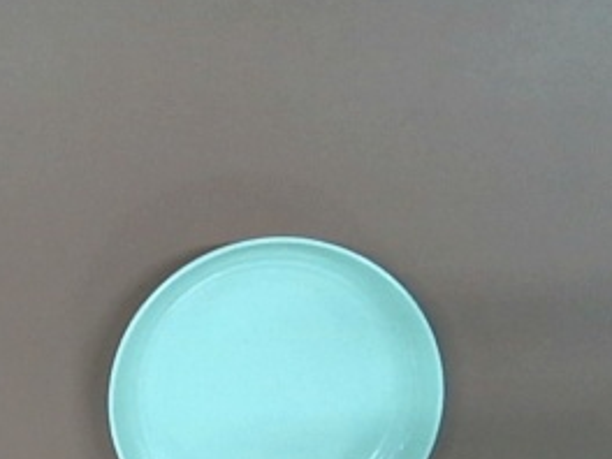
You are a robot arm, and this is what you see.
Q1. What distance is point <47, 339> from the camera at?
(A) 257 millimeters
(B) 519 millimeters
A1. (B)

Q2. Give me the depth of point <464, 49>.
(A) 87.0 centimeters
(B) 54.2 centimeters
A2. (B)

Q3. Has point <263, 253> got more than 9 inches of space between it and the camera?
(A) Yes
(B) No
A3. (A)

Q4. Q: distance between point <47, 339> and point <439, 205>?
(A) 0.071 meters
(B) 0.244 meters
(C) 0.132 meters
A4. (B)

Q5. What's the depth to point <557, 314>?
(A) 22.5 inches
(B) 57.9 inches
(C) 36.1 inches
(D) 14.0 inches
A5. (A)

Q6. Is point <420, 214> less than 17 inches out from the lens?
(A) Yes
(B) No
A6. (B)

